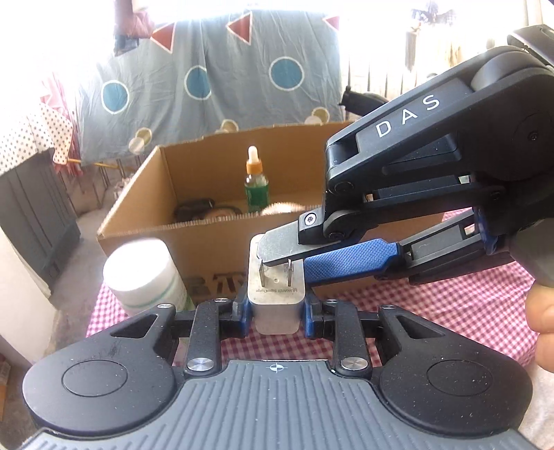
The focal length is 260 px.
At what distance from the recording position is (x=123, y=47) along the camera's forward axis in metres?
0.796

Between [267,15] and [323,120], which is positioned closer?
[267,15]

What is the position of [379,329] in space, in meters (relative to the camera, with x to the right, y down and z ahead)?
(0.039, 0.039, 0.089)

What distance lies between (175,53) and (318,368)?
5.189 feet

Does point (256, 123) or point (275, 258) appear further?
point (256, 123)

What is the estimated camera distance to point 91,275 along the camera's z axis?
898 millimetres

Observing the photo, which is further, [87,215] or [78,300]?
[87,215]

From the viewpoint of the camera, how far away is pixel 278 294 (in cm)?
10.9

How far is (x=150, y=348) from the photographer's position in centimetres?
6.5

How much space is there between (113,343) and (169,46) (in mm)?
1569

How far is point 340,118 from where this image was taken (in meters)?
1.521

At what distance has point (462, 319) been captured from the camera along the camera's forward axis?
21.6 centimetres

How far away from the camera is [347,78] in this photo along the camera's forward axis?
142.2 centimetres

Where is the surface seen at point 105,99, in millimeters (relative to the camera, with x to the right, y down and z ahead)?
(-1045, -778, 1174)

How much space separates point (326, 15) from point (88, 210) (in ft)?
6.138

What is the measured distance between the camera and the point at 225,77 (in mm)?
1269

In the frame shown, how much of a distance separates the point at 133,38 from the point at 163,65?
0.388m
